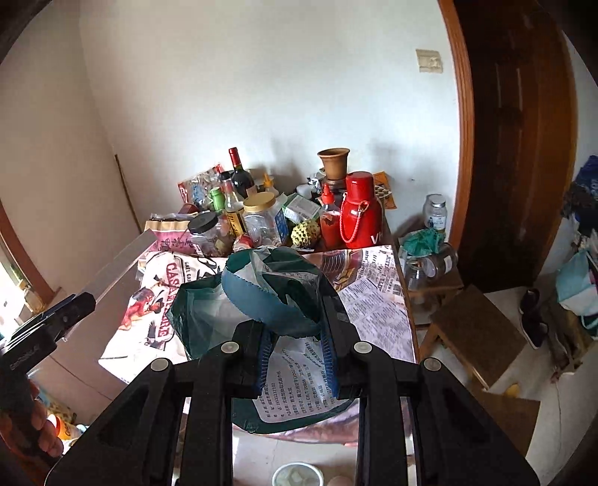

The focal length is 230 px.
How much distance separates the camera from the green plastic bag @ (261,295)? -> ~9.4 centimetres
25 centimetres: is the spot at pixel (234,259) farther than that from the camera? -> no
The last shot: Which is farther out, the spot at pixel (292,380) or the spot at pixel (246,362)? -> the spot at pixel (292,380)
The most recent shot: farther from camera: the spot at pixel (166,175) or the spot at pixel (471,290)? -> the spot at pixel (166,175)
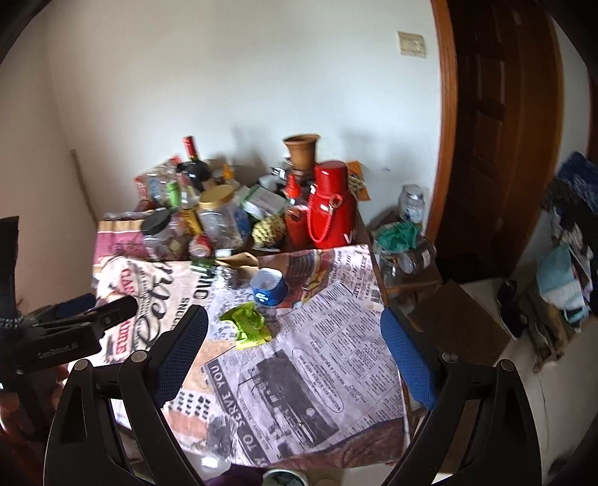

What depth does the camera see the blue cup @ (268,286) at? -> ~41.7 centimetres
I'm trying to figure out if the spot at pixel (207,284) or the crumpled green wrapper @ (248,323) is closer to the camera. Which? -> the crumpled green wrapper @ (248,323)
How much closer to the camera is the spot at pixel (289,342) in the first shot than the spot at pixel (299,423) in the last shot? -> 16.1 centimetres
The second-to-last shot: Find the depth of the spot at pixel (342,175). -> ~56.9 centimetres
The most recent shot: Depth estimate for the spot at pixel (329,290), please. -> ~43.9 centimetres
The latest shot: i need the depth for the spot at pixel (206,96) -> ~57.4 centimetres
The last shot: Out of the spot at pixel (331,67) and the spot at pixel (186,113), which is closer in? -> the spot at pixel (331,67)
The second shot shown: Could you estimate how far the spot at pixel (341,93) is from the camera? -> ~56.7 centimetres
